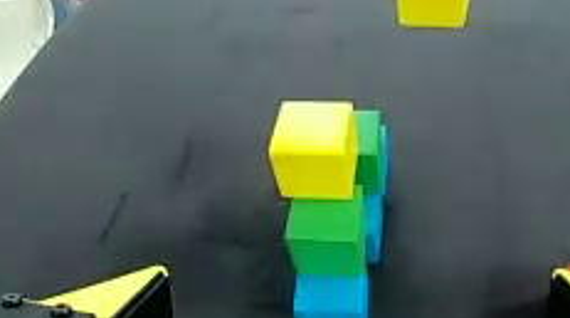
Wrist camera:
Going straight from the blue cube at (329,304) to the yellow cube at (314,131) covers 3 in.
